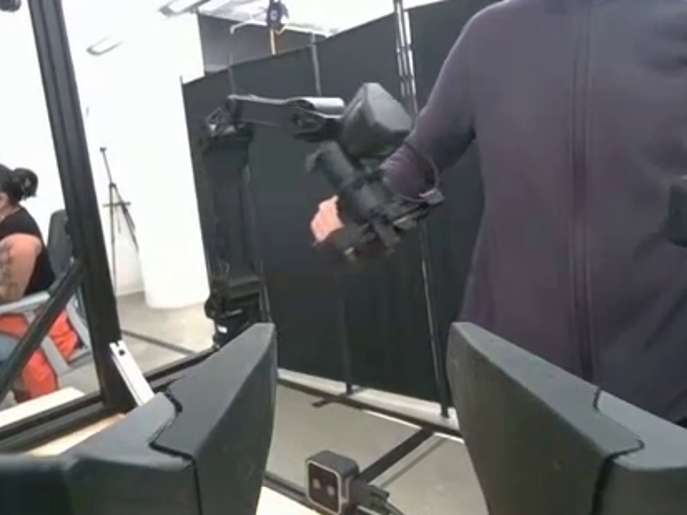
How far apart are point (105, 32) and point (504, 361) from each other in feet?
13.299

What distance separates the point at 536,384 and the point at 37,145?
407.3cm

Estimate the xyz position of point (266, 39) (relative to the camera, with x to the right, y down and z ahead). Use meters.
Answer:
(-0.528, -1.498, 3.653)

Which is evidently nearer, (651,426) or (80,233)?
(651,426)

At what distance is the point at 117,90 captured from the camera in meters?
3.511

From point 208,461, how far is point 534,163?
603 millimetres

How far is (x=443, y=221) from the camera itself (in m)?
2.074

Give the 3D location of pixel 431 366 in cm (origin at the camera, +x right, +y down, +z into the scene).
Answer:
(35.6, 44.4, 222.2)

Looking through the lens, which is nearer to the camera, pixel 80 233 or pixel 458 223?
pixel 80 233

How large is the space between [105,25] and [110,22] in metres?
0.041

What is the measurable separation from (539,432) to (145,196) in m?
3.800

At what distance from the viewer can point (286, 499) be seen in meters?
0.529

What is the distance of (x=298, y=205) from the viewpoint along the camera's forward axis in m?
2.510

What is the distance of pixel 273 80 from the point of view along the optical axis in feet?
8.105

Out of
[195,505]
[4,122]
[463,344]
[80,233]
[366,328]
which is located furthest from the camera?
[4,122]

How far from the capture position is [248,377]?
7.9cm

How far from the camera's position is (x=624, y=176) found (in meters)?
0.558

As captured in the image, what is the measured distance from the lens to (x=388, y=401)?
2382 millimetres

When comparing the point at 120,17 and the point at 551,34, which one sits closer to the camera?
the point at 551,34

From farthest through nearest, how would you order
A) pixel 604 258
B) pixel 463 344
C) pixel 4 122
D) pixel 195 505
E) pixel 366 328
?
pixel 4 122 > pixel 366 328 > pixel 604 258 > pixel 463 344 > pixel 195 505

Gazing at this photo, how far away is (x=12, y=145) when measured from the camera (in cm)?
348.0

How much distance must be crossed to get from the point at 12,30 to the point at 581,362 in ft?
13.428

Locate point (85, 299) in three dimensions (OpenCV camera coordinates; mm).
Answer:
(-364, 60, 739)
